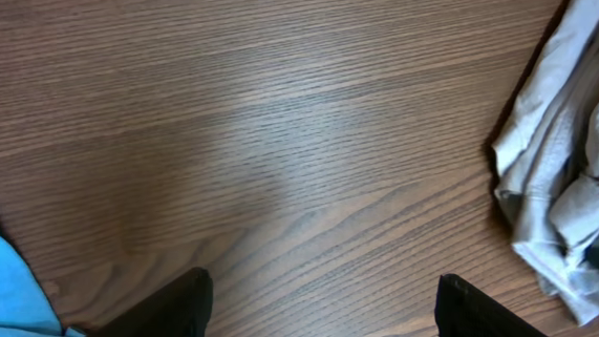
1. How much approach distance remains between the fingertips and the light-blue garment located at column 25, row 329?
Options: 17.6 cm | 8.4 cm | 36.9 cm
8.4 cm
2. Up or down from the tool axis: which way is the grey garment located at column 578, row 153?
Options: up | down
down
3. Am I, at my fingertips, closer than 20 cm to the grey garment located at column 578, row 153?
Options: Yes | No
No
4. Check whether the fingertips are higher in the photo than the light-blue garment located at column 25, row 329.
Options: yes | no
yes
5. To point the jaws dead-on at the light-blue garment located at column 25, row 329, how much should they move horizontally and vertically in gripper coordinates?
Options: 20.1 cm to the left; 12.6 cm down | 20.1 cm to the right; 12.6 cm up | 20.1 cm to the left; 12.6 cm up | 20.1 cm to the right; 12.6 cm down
20.1 cm to the left; 12.6 cm down
